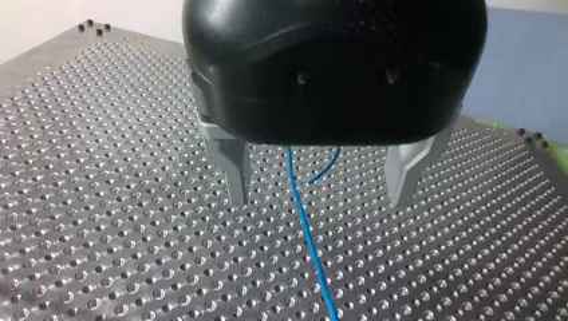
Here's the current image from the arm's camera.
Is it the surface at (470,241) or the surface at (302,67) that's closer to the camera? the surface at (302,67)
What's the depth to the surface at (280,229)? approx. 15.8 in
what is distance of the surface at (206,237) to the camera approx. 14.5 in
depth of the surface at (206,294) approx. 12.7 in
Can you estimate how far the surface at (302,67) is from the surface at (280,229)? approx. 13.1 in
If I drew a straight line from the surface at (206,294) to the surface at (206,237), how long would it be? approx. 2.4 in
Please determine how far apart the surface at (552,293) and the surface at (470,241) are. approx. 3.5 in
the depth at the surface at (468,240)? approx. 17.5 in
